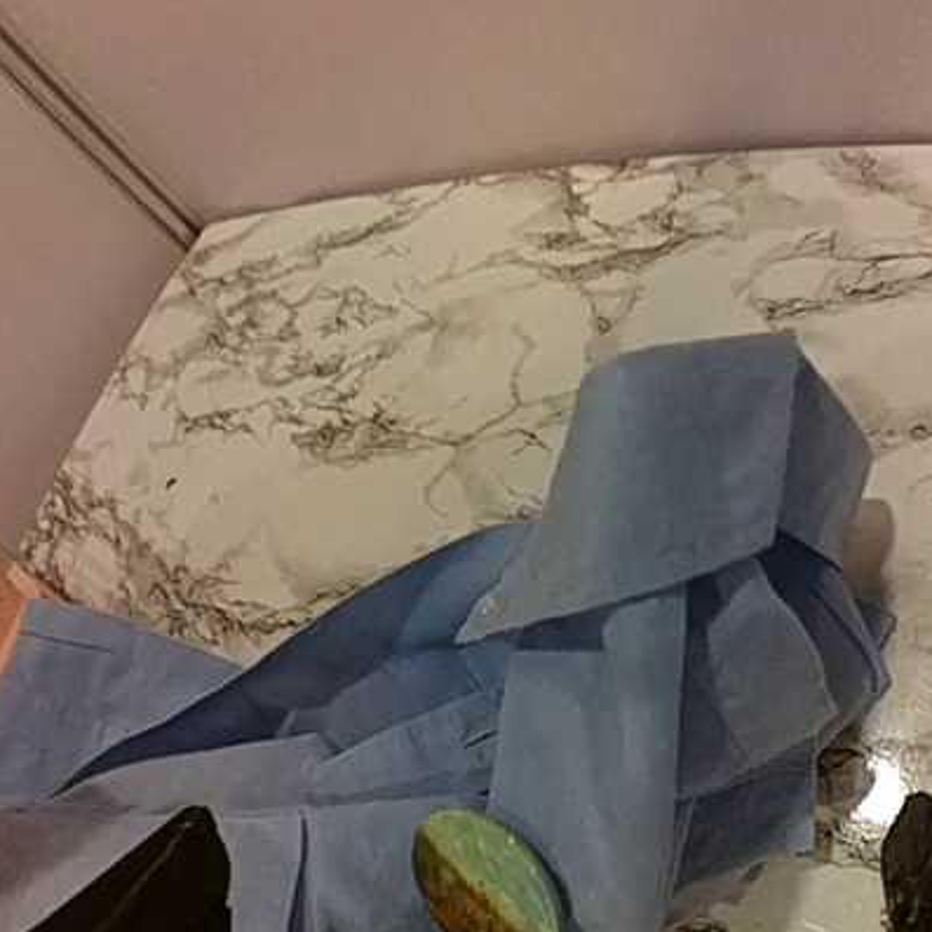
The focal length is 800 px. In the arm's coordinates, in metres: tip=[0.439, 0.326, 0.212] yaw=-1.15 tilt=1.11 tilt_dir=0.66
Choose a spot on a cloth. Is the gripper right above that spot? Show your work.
Cloth: pixel (623, 672)
Spot straight below the gripper: (801, 892)
Error right in the image: about -0.005 m
Error up in the image: about 0.040 m
Image right, in the arm's axes = (cos(yaw), sin(yaw)) = (cos(-1.15), sin(-1.15)) = (0.408, -0.913)
Image up, in the arm's axes = (-sin(yaw), cos(yaw)) = (0.913, 0.408)
Move = error right * image right + error up * image up = -0.005 * (0.408, -0.913) + 0.040 * (0.913, 0.408) = (0.034, 0.021) m
Target = tip + move = (0.439, 0.326) + (0.034, 0.021) = (0.473, 0.347) m
Distance to move = sqrt(0.034^2 + 0.021^2) = 0.040 m
Lined up (within 0.02 m)? 0.040 >= 0.02, so no
